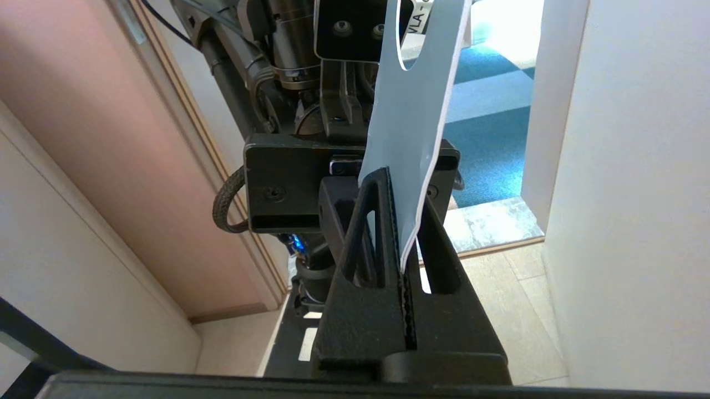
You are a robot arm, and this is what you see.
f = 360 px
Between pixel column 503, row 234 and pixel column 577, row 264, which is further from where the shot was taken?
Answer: pixel column 503, row 234
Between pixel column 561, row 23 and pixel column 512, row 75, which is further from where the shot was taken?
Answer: pixel column 512, row 75
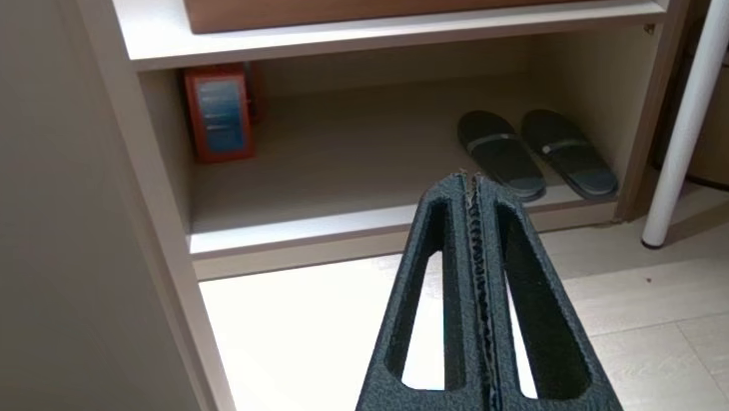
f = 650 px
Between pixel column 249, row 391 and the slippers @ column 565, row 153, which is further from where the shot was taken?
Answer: the slippers @ column 565, row 153
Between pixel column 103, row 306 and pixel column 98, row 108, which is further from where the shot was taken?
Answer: pixel column 103, row 306
